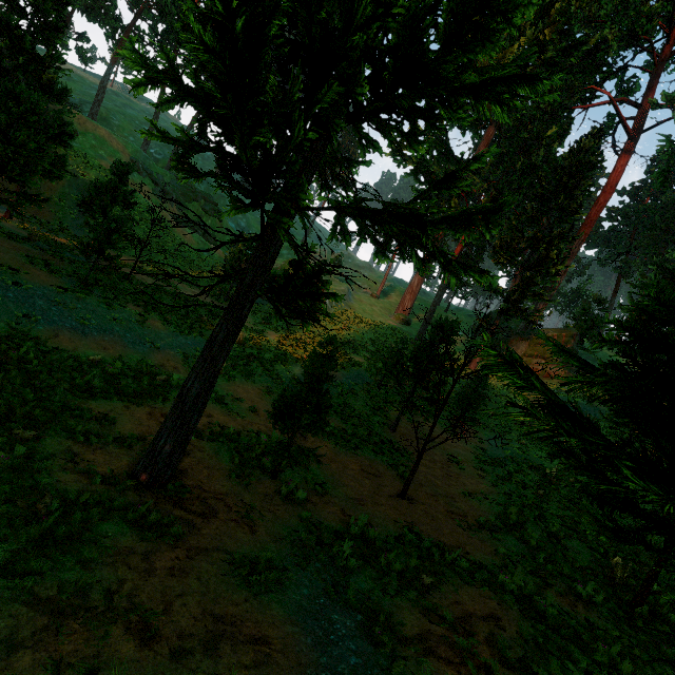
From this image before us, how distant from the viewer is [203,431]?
1026 centimetres

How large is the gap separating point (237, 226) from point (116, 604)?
64.2 m

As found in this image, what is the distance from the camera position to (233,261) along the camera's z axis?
27.2 metres

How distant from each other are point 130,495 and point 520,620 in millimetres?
7909

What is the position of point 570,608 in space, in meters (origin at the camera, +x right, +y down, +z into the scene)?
(5.46, 6.35, 7.93)

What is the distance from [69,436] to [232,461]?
3.78 metres

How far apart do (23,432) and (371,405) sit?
14580 millimetres

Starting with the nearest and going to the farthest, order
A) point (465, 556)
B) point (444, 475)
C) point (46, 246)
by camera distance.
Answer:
point (465, 556), point (444, 475), point (46, 246)

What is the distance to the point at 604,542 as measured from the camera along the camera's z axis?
10.9 meters

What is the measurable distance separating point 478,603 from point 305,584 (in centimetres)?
368

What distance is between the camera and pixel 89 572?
4.30m

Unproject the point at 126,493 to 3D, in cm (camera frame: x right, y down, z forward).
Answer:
(-394, 290, 629)

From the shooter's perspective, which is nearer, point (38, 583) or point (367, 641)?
point (38, 583)

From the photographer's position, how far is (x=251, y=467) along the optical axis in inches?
368

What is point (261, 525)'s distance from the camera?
23.4 ft

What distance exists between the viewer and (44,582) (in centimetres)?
394

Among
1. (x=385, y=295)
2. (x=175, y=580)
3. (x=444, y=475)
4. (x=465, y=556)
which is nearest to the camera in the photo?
(x=175, y=580)

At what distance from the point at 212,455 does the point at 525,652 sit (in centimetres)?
781

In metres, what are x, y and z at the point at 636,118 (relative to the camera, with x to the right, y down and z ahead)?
(30.09, -22.03, 33.97)

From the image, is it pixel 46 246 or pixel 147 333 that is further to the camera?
pixel 46 246

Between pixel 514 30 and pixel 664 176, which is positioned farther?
pixel 664 176

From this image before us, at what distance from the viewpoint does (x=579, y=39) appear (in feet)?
114

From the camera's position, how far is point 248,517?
23.6 ft
